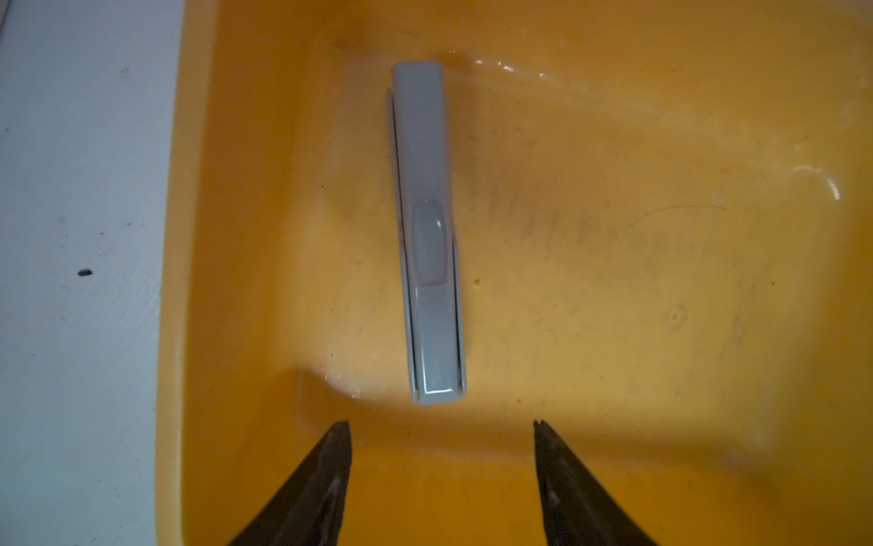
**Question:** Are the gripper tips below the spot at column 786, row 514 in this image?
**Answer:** No.

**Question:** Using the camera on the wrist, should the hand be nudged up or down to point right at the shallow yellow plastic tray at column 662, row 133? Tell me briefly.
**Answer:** Up from the camera's view.

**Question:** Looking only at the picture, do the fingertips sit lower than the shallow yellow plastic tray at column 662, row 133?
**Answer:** Yes.

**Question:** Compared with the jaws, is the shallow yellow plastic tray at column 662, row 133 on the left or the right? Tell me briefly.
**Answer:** Right, as far as I can tell.

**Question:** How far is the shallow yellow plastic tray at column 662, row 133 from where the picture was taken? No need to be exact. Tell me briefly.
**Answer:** Somewhere near 7 inches.

